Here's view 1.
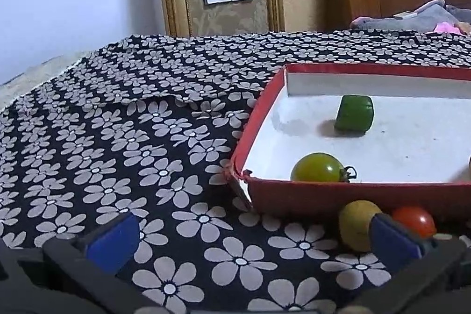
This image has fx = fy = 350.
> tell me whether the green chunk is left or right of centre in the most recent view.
right
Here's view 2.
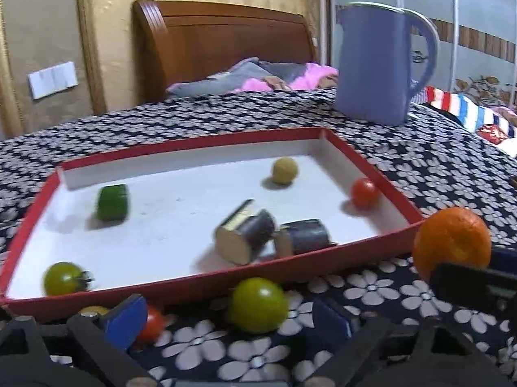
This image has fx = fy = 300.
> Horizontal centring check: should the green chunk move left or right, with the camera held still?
right
